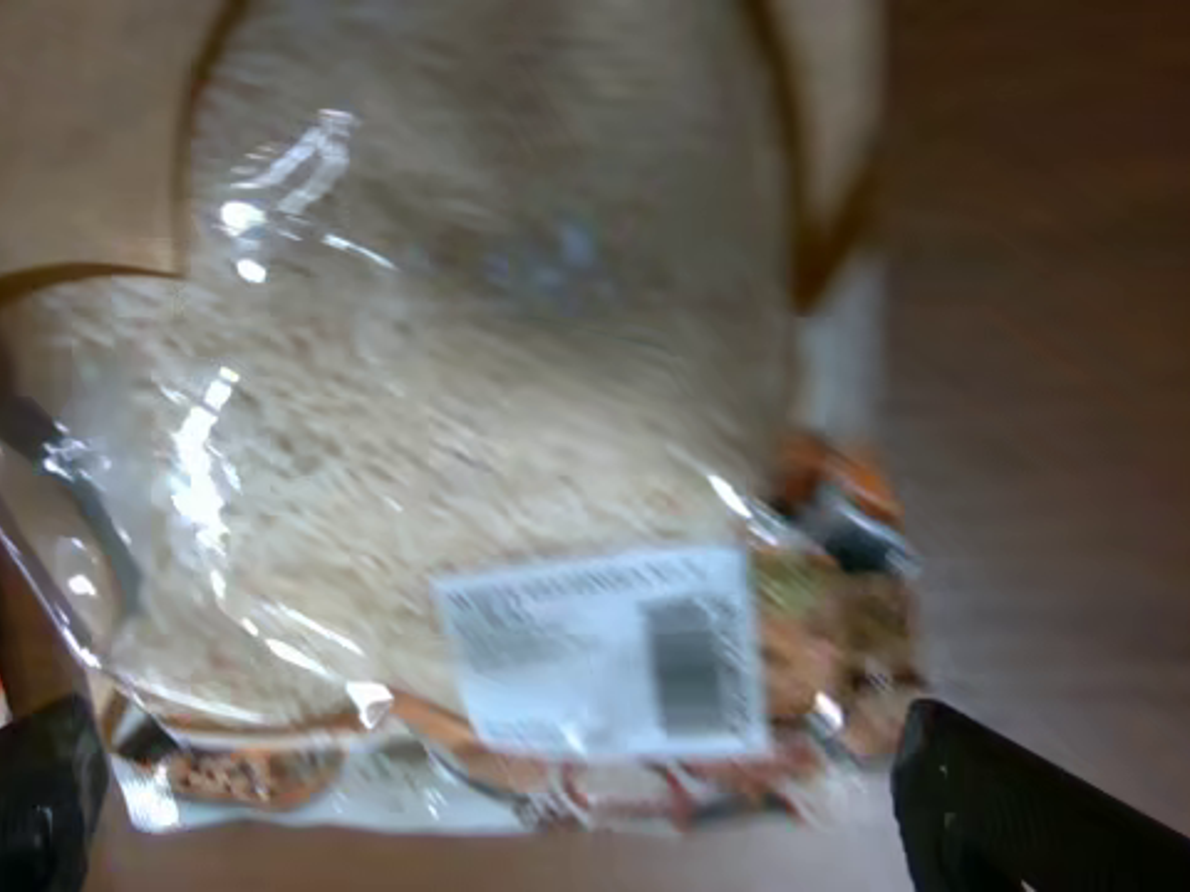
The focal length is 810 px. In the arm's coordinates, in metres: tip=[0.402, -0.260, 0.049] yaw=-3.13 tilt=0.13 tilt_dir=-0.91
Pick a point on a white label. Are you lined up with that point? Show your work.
White label: pixel (603, 645)
Spot straight below the gripper: (519, 595)
Gap right in the picture ≈ 0.014 m
Gap up in the picture ≈ -0.009 m
Picture right, in the arm's axes = (cos(yaw), sin(yaw)) = (cos(-3.13), sin(-3.13)) = (-1.000, -0.012)
Picture up, in the arm's axes = (-sin(yaw), cos(yaw)) = (0.012, -1.000)
Move = gap right × picture right + gap up × picture up = 0.014 × (-1.000, -0.012) + (-0.009) × (0.012, -1.000) = (-0.014, 0.009) m
New position = tip + move = (0.402, -0.260) + (-0.014, 0.009) = (0.388, -0.251) m
Length of the move = √((-0.014)² + 0.009²) = 0.017 m
Lined up (within 0.02 m)? 0.017 < 0.02, so yes
